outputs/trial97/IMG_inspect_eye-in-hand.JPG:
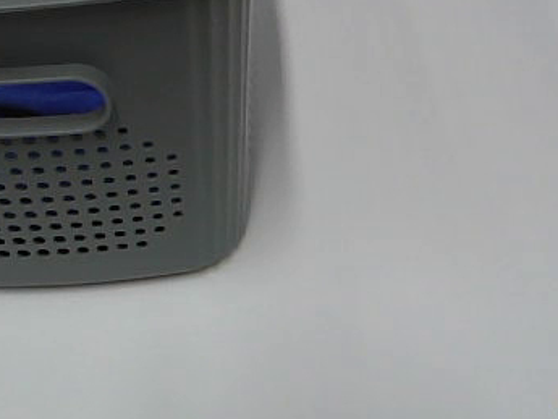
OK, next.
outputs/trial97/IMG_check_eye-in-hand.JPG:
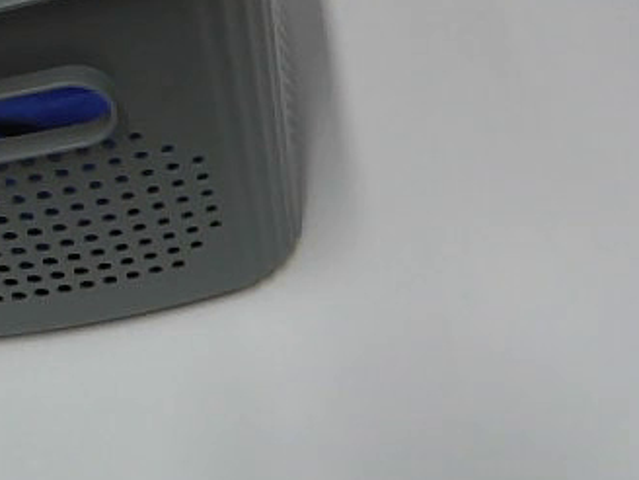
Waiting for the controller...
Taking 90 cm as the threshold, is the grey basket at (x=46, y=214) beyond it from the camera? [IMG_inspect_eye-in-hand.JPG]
No

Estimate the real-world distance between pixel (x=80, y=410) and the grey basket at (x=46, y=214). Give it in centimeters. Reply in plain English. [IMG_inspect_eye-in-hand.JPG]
The distance of pixel (x=80, y=410) from the grey basket at (x=46, y=214) is about 9.9 cm.

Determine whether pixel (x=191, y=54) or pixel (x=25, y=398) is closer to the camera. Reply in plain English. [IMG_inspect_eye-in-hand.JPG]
Looking at pixel (x=191, y=54) and pixel (x=25, y=398), what sits nearer the lens is pixel (x=191, y=54).

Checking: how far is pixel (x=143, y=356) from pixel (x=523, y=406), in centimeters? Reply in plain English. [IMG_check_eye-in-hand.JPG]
The distance separating pixel (x=143, y=356) and pixel (x=523, y=406) is roughly 17.2 cm.

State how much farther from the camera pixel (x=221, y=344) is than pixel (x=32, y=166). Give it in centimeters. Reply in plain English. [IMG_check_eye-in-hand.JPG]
The front-to-back separation from pixel (x=32, y=166) back to pixel (x=221, y=344) is 8.0 cm.

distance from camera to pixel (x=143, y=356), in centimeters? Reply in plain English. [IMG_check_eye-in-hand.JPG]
In camera coordinates, pixel (x=143, y=356) has a depth of 44.1 cm.

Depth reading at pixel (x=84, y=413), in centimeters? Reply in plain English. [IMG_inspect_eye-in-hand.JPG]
The distance from the camera to pixel (x=84, y=413) is 39.0 cm.

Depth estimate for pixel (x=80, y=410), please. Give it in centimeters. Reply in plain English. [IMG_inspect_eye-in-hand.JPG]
Relative to the camera, pixel (x=80, y=410) sits at a depth of 39.1 cm.

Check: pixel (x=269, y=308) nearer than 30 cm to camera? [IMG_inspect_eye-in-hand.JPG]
No

